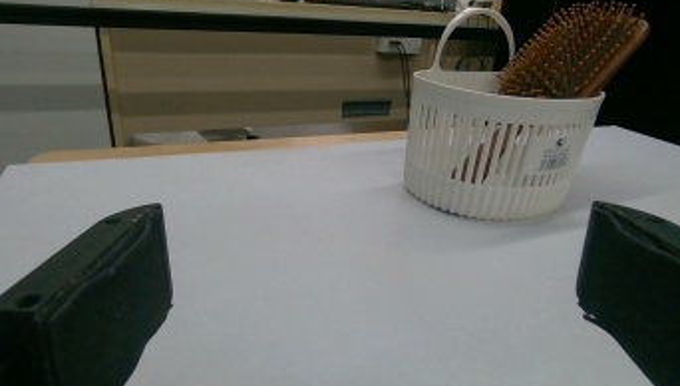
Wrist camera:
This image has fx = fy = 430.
the point at (70, 217) distance from viewpoint: 30.0 cm
the point at (231, 335) observed depth: 21.3 cm
farther item, the point at (543, 247) vs the point at (360, 383): The point at (543, 247)
distance the point at (543, 247) to the point at (70, 217): 34.3 cm
camera proximity the point at (215, 205) vs the point at (229, 279): The point at (229, 279)
